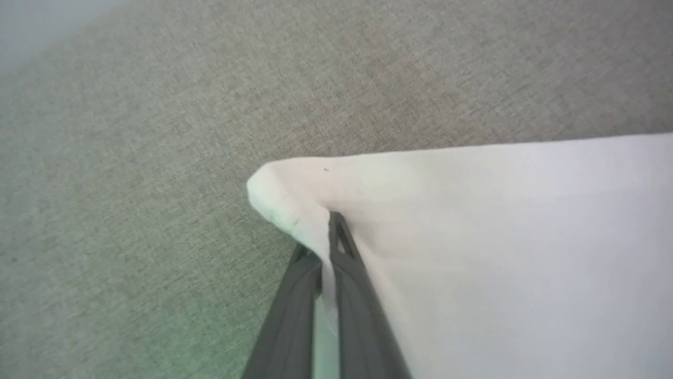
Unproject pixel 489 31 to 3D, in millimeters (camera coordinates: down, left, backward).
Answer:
(-76, -79, -126)

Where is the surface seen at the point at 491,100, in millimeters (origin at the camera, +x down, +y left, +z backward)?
(-38, -73, -118)

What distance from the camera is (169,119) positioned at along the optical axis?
119 millimetres

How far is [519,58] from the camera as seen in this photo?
0.122m

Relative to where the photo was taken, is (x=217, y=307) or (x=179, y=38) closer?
(x=217, y=307)

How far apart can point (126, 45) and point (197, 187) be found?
0.088 m

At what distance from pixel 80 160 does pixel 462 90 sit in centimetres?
18.1

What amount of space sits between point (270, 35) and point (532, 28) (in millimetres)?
134

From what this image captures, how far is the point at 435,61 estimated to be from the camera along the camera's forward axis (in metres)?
0.122

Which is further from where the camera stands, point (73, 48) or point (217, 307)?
point (73, 48)

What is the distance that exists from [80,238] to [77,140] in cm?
4.7

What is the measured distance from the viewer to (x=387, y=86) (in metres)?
0.120

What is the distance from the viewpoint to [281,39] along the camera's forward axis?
4.99 inches

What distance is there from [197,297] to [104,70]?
12.2 centimetres

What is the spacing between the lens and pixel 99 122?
0.120 m

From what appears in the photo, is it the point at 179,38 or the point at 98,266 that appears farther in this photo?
the point at 179,38

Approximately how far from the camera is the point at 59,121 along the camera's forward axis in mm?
121

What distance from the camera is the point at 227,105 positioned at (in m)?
0.120

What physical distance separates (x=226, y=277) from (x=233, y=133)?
6.2 centimetres

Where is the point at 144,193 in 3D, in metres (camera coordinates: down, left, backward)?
(0.005, 0.082, -0.111)

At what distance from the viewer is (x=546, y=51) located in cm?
12.3
